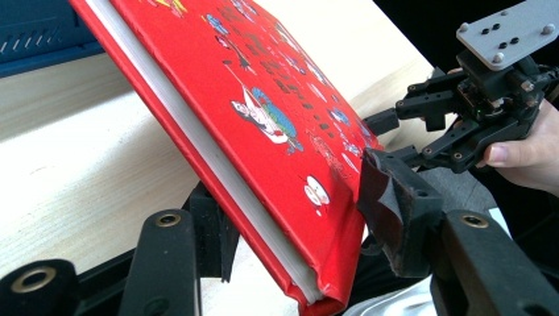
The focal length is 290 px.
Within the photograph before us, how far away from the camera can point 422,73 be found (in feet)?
1.400

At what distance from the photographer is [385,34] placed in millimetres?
430

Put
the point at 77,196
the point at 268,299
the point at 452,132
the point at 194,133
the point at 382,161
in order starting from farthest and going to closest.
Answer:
1. the point at 452,132
2. the point at 268,299
3. the point at 77,196
4. the point at 382,161
5. the point at 194,133

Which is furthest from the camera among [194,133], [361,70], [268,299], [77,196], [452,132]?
[361,70]

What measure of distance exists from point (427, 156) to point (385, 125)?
0.201ft

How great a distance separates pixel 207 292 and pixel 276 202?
13.5cm

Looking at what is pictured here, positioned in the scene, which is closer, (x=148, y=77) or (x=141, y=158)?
(x=148, y=77)

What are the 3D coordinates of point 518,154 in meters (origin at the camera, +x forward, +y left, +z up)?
(0.229, -0.193, 0.002)

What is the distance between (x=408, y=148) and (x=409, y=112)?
48 mm

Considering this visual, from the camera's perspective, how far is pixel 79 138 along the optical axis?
0.186 metres

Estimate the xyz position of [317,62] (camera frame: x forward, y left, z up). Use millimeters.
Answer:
(330, -44, 110)

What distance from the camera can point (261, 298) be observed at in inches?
7.58

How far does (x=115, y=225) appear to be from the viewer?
0.174 m

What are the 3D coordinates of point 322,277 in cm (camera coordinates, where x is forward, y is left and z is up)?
(7.1, -1.1, -3.0)

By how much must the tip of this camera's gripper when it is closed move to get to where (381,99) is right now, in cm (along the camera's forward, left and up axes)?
(23.9, -11.7, 8.0)

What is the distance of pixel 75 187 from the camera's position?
6.83 inches

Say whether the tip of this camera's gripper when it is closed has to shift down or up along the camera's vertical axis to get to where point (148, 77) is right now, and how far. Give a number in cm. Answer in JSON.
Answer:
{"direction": "up", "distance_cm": 3.0}

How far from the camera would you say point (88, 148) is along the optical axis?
7.34 inches

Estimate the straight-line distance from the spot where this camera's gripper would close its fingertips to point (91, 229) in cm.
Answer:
13.7

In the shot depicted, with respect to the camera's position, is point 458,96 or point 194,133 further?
point 458,96

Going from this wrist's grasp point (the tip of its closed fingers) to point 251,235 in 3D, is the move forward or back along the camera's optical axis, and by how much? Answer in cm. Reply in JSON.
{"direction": "back", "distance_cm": 3.9}

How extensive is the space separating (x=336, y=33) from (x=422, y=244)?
0.352m

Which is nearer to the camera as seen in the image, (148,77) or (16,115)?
(148,77)

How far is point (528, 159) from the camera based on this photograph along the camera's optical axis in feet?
0.760

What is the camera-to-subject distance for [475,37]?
0.694ft

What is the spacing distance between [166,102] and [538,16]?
0.253 metres

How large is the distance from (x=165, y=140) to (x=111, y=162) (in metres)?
0.039
